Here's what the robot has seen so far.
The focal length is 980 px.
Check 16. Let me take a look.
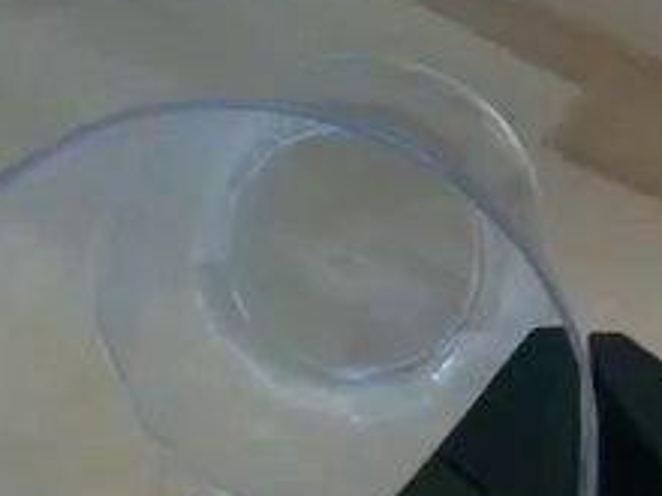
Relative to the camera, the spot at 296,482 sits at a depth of 194mm.
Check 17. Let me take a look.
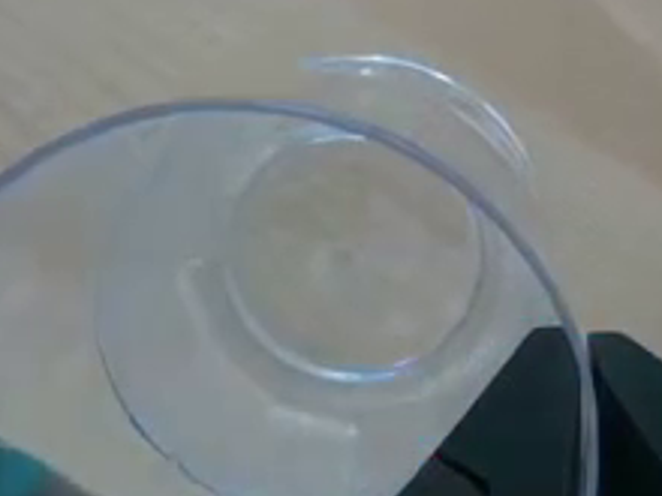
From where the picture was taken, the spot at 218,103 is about 197mm away.
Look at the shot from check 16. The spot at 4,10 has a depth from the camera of 209mm.
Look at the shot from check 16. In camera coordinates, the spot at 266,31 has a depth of 193mm.
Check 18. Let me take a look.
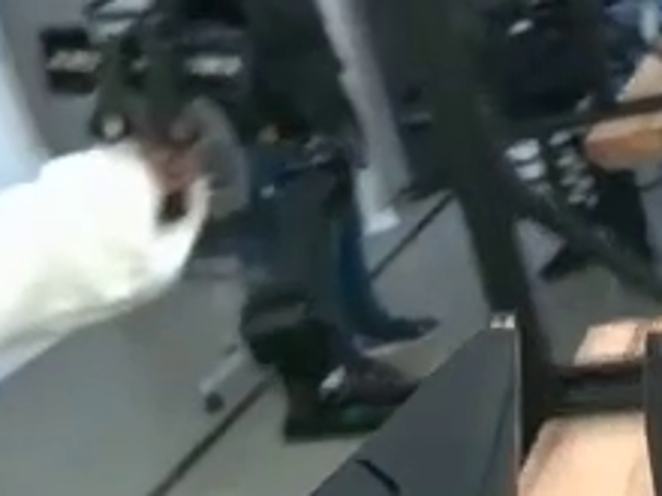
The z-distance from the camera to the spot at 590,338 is 991mm.
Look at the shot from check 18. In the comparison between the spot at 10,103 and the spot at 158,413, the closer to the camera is the spot at 158,413.
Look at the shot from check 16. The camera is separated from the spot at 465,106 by 184mm.
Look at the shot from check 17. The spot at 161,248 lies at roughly 206mm from the camera.
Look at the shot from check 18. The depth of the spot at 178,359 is 3864mm.
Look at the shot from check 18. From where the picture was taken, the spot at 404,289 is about 3832mm away.
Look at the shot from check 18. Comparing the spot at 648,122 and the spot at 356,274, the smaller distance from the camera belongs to the spot at 648,122.
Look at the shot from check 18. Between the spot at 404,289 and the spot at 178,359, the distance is 882mm.
